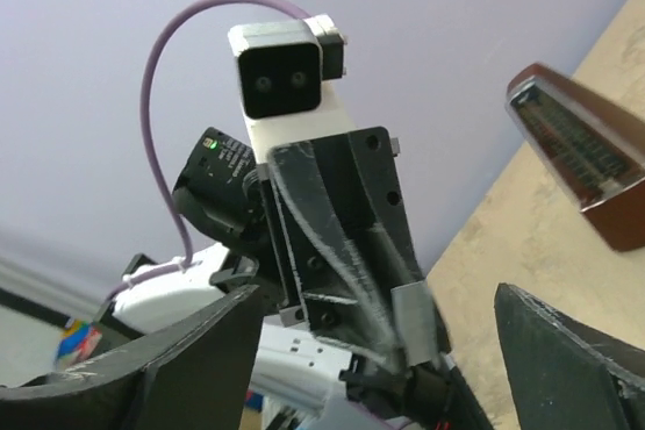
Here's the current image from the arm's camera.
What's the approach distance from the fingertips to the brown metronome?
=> 232 mm
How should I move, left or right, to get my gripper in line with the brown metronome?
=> right
